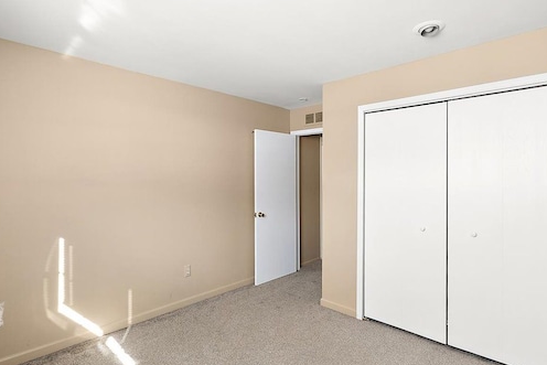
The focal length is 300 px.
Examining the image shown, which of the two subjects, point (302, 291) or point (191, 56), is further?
point (302, 291)

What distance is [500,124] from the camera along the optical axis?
6.78 feet

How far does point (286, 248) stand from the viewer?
14.0 ft

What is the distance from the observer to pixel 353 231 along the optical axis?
2961mm

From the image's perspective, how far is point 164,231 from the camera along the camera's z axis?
322cm

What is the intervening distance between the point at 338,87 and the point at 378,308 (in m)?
2.22

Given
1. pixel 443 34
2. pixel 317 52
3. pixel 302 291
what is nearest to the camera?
pixel 443 34

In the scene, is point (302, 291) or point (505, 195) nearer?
point (505, 195)

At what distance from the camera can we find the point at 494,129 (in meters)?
2.09

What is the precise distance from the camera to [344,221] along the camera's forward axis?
303cm

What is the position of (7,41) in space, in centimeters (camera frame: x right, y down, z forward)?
(-193, -103, 235)

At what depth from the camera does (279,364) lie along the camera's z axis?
221 cm

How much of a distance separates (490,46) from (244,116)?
2686 millimetres

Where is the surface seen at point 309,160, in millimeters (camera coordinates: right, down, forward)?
(599, -359, 4803)

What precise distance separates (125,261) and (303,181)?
2.66 m

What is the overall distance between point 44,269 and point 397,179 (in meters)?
3.01

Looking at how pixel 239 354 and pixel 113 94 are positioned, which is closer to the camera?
pixel 239 354

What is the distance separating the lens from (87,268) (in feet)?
8.94

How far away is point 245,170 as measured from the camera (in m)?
3.94

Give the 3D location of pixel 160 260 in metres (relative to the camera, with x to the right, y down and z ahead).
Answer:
(-1.14, 0.80, 3.18)

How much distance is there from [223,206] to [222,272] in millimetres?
802

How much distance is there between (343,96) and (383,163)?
32.3 inches

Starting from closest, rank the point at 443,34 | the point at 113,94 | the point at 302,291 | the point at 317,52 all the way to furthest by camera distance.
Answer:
1. the point at 443,34
2. the point at 317,52
3. the point at 113,94
4. the point at 302,291
